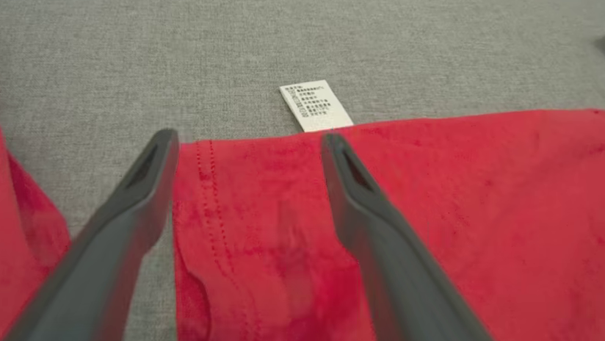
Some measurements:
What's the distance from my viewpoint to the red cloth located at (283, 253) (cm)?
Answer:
13.7
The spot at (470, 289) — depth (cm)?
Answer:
14.7
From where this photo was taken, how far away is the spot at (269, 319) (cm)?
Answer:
12.6
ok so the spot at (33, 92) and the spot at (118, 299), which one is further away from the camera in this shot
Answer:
spot at (33, 92)
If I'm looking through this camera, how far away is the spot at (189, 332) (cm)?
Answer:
12.1
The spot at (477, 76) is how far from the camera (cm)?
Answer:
20.5
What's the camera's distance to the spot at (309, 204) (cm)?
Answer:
14.6
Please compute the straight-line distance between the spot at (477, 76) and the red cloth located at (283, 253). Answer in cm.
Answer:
14.7
